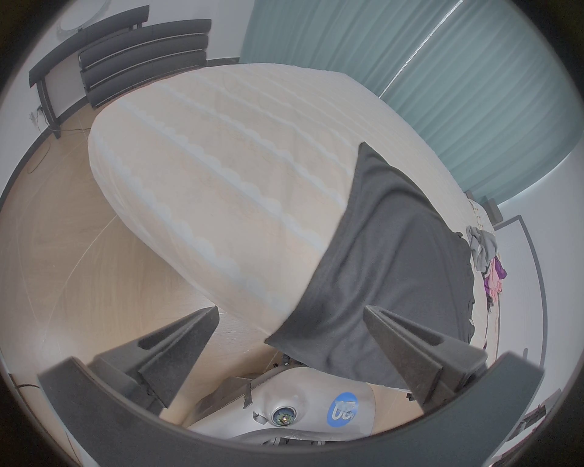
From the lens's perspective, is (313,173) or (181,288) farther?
(181,288)

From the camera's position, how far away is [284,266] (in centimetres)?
15.3

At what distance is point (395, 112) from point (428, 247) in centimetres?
117.3

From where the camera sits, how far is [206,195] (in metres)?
0.15

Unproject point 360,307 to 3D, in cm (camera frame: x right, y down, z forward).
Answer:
(7.8, 8.4, 16.2)

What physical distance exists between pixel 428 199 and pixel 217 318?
52.8 cm

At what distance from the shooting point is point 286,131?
0.750ft

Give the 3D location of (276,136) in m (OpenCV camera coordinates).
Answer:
(-0.023, -0.146, 0.214)

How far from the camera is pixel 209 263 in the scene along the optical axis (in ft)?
0.45

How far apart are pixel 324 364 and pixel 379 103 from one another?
120.5 centimetres

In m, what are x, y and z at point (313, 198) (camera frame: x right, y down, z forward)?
(0.027, -0.044, 0.196)

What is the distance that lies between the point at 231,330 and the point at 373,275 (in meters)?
0.49

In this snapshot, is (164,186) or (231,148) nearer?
(164,186)

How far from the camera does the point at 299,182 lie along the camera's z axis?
0.645ft

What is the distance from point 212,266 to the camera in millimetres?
138

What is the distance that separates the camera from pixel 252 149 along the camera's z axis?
0.19 metres

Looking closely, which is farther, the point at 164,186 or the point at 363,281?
the point at 363,281

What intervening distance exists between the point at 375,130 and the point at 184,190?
20.84 inches

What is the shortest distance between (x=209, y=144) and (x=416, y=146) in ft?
2.94

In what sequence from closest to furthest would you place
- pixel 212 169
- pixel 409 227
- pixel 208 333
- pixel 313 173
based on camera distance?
pixel 208 333 → pixel 212 169 → pixel 313 173 → pixel 409 227

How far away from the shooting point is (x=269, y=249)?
153 mm

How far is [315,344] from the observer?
0.470ft

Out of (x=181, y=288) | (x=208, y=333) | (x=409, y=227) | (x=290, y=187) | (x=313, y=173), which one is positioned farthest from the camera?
(x=181, y=288)
